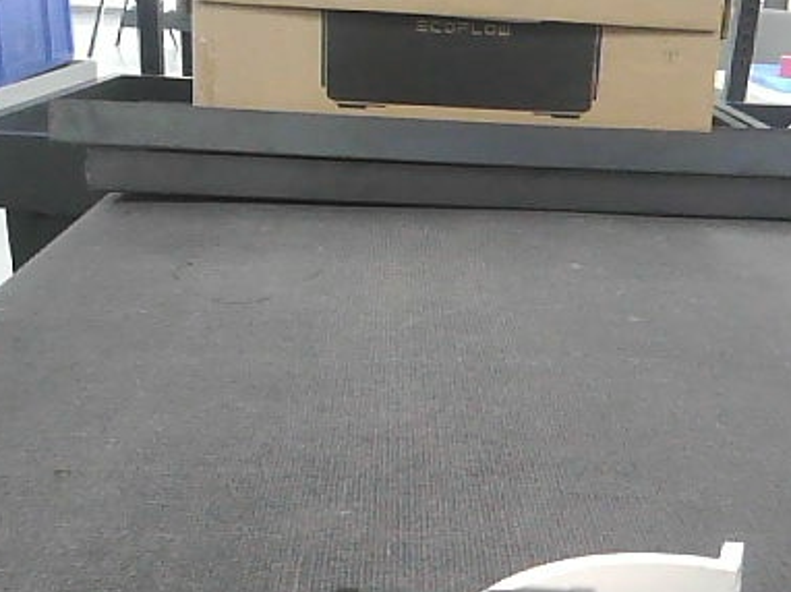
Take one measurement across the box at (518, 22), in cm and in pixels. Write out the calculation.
Physical size ≈ 45.6 cm
Endpoints: (193, 22), (721, 22)
Apparent size = 721 - 193 = 528 px
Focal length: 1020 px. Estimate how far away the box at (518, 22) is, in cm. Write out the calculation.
Depth = focal length × physical size / apparent size = 1020 × 45.6 / 528 = 88.1 cm
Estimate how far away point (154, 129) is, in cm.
86.3
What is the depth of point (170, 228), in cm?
81.8
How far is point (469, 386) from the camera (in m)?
0.555
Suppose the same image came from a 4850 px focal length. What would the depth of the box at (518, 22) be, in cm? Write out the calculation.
Depth = focal length × physical size / apparent size = 4850 × 45.6 / 528 = 418.9 cm
